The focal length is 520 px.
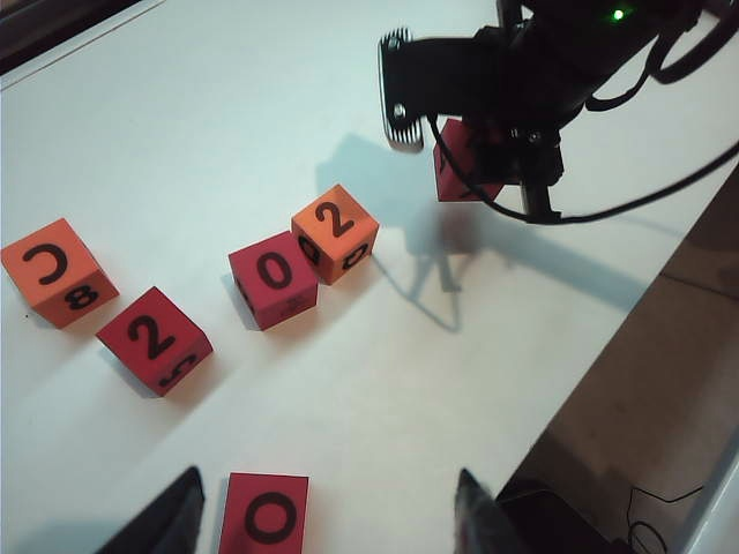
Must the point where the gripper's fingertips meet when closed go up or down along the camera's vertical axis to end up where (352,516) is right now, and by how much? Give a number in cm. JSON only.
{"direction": "down", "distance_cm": 13.6}

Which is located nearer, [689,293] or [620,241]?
[620,241]

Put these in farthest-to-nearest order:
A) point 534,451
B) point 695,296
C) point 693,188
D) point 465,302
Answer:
point 695,296 > point 534,451 > point 693,188 > point 465,302

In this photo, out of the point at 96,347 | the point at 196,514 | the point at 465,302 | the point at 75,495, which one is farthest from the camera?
the point at 465,302

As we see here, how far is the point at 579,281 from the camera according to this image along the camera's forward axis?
1.612 feet

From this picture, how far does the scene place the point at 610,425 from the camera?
126.0cm

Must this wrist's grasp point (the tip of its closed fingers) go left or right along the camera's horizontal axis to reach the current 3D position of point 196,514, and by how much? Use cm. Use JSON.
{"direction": "left", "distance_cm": 2.3}

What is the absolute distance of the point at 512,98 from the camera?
1.060 ft

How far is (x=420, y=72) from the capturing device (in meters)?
0.324

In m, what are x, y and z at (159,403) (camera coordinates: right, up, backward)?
(-0.164, -0.094, -0.394)

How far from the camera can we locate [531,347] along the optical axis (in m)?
0.458

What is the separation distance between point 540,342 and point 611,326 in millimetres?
72

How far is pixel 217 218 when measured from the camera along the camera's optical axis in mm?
459

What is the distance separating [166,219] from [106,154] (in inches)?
3.34

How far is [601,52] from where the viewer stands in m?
0.269

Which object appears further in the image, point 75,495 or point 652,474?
point 652,474

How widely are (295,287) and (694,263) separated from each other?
1.444 metres

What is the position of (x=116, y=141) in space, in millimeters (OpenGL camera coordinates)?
(-236, 123, -472)

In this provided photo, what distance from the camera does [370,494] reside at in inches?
15.44

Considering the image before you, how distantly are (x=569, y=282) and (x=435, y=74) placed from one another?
254 millimetres

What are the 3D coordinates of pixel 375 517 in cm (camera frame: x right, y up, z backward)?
(-0.3, -17.6, -38.7)

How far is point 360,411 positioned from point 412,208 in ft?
0.638

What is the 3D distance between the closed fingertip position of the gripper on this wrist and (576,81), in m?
0.274

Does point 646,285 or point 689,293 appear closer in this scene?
point 646,285

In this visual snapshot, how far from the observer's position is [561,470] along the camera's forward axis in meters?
1.202

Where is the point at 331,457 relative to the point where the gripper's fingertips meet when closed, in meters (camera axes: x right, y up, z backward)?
(-0.027, -0.098, -0.303)

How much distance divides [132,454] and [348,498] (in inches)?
6.25
